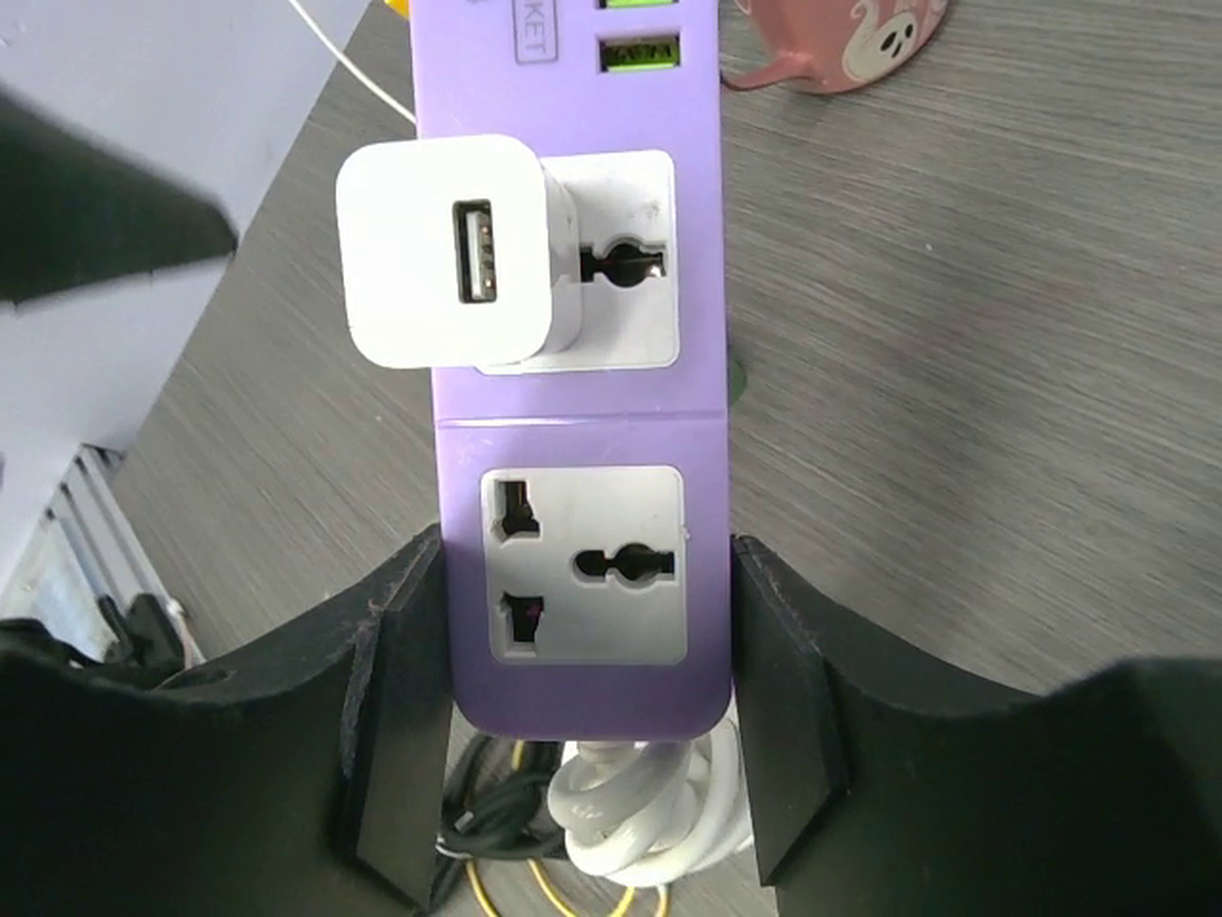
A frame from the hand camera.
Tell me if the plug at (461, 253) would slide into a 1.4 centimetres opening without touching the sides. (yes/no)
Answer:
No
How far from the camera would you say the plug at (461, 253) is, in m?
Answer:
Maybe 0.094 metres.
